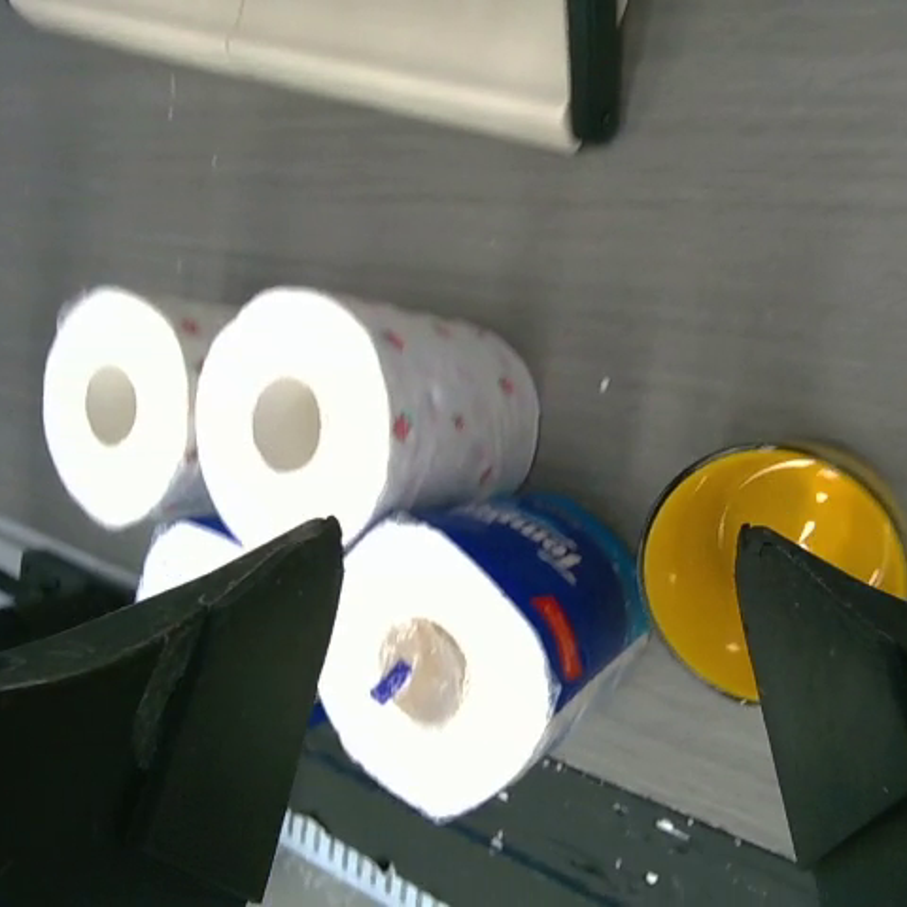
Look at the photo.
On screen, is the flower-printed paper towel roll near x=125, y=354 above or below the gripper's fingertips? above
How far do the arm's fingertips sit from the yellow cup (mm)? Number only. 150
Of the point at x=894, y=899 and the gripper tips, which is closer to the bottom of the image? the point at x=894, y=899
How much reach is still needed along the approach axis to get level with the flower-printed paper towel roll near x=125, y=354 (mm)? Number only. 166
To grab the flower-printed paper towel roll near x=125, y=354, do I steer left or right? left
